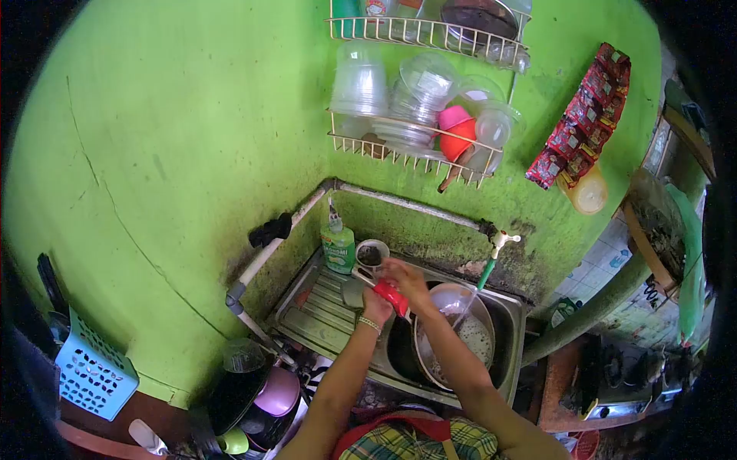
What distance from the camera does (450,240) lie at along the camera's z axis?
2.150 ft

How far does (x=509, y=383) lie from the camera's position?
474mm

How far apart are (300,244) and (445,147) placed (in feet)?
1.634

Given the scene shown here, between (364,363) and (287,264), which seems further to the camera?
(287,264)

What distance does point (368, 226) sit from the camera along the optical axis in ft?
2.522

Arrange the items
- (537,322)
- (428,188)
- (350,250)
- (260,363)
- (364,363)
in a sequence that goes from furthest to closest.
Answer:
(537,322), (350,250), (428,188), (260,363), (364,363)

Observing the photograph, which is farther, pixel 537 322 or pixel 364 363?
pixel 537 322

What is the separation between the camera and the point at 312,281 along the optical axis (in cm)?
71.8

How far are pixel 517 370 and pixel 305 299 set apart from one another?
0.679 metres

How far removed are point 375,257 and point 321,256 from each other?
177mm

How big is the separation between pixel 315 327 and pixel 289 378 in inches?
6.89

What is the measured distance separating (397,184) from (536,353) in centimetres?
97.0

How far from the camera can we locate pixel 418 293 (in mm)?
446

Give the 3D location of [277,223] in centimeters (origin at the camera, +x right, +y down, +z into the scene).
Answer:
(-19.1, -3.0, 50.3)

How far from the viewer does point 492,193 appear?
1.621 feet

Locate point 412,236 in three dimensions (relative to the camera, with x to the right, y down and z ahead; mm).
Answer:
(153, -1, 714)

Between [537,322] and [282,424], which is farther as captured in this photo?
[537,322]

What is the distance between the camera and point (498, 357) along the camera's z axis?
58.0 centimetres

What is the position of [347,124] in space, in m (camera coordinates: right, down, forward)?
(-0.034, -0.251, 0.484)

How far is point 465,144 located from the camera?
35.9cm

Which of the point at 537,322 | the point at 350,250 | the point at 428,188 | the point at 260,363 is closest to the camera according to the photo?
the point at 260,363

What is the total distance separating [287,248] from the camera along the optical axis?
630mm

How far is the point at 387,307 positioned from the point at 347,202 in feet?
1.178
